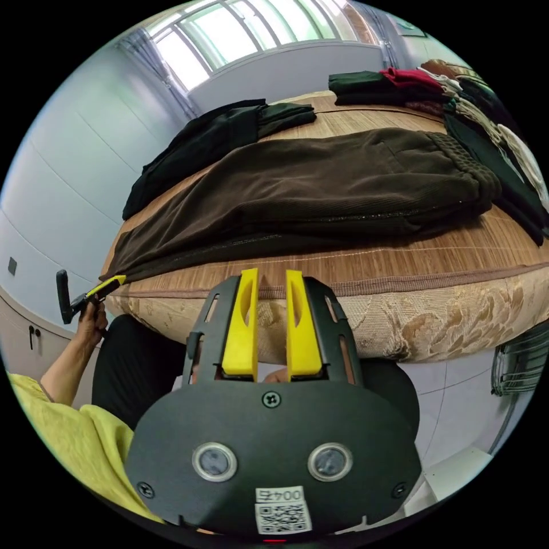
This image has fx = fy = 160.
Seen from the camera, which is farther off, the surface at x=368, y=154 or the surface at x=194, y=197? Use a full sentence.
Comparing how far the surface at x=368, y=154 and the surface at x=194, y=197 are from the camera, the farther is the surface at x=194, y=197.
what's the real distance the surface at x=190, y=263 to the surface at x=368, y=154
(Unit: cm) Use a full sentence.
The surface at x=190, y=263 and the surface at x=368, y=154 are 37.4 cm apart.
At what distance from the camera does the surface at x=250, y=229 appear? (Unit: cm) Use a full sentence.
The surface at x=250, y=229 appears at a camera distance of 21.2 cm.
